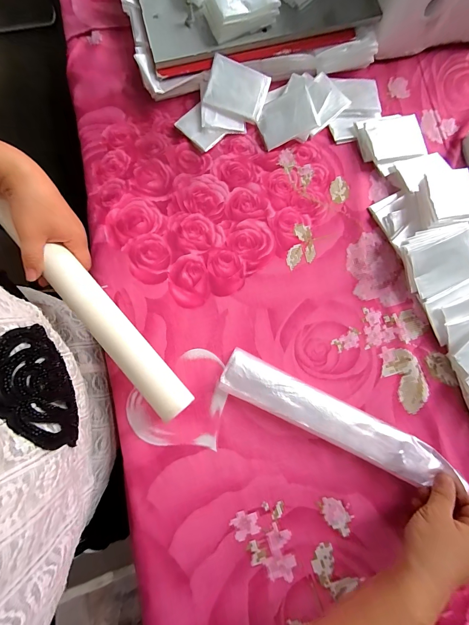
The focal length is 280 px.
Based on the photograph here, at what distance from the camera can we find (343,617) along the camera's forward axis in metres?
0.240

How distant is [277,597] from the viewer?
0.999ft

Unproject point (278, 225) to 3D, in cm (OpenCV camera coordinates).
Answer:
(6.3, -12.4, 39.9)

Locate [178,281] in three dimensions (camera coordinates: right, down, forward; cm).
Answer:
(-7.5, -4.2, 37.7)

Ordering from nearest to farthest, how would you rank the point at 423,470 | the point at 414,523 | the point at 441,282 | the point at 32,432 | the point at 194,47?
the point at 32,432, the point at 414,523, the point at 423,470, the point at 441,282, the point at 194,47

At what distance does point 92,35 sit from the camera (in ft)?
1.496

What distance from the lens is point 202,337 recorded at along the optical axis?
365mm

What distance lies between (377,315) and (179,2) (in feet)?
1.796

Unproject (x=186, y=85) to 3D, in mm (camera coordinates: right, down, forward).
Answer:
(-73, -341, 422)

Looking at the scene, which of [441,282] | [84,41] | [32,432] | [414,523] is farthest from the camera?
[84,41]

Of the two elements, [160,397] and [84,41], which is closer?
[160,397]

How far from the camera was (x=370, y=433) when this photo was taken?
324 mm

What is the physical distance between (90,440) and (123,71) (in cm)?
54.2

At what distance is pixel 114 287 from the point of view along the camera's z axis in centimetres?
37.8

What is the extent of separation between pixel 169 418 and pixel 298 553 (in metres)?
0.217

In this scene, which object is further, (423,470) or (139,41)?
(139,41)

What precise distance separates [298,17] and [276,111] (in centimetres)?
15.6

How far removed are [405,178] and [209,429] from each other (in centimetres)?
44.0

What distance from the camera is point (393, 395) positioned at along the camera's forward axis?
13.99 inches

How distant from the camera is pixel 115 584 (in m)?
0.705

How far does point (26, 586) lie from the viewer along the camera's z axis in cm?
18.3

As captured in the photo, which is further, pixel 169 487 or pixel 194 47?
pixel 194 47

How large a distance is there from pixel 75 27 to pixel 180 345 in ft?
1.850
